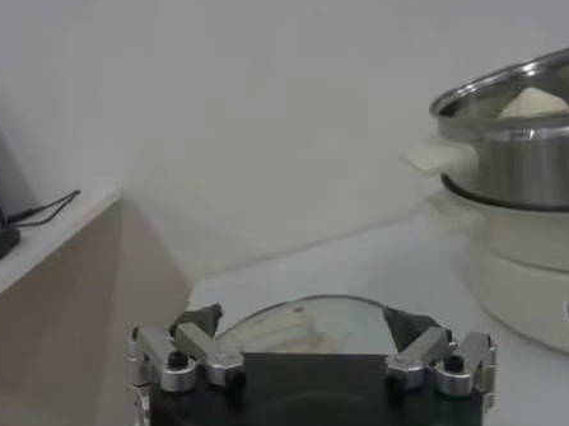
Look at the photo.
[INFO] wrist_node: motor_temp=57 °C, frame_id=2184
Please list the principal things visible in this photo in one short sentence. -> The photo shows a two-fingered gripper, a round-edged object between its fingers, a stacked pot on a white surface, a ledge with a dark cable, and a plain wall.
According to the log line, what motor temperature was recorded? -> 57 °C
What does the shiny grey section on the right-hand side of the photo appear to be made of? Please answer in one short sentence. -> It appears to be made of metal, possibly stainless steel.
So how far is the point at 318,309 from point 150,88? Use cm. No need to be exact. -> 43 cm
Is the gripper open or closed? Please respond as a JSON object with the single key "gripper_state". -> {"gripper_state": "open"}
